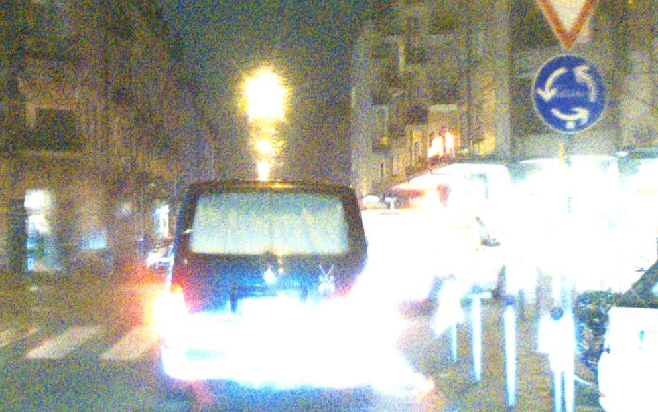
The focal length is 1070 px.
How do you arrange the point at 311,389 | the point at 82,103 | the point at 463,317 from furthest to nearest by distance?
the point at 82,103, the point at 463,317, the point at 311,389

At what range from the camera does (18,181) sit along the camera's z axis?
136ft

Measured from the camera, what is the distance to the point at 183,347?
8646 millimetres

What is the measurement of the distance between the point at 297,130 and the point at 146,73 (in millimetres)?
66016

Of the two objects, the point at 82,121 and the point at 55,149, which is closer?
the point at 55,149

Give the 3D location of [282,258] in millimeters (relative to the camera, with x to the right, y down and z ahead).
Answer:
(-382, 407, 8676)

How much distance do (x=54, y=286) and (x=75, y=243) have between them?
2178 millimetres

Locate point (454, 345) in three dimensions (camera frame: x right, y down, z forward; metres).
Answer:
(1.44, 1.54, 12.47)

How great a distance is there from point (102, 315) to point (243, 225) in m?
11.3

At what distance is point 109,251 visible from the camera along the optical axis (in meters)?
51.4

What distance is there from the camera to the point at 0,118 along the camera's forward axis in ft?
136

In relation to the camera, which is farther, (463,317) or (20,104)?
(20,104)

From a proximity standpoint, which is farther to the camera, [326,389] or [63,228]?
[63,228]

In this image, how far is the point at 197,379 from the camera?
8.56 metres

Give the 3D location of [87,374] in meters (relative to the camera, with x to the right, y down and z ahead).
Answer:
(-2.55, 1.69, 11.15)

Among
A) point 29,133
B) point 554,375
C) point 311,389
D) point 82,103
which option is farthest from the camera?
point 82,103

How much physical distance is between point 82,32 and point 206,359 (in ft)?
129

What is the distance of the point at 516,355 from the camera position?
9.31m

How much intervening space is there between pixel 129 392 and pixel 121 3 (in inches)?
2048

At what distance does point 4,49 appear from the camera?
41.5m

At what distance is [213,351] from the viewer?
8.58m

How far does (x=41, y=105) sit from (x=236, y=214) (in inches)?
1366

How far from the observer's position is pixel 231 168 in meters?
8.80
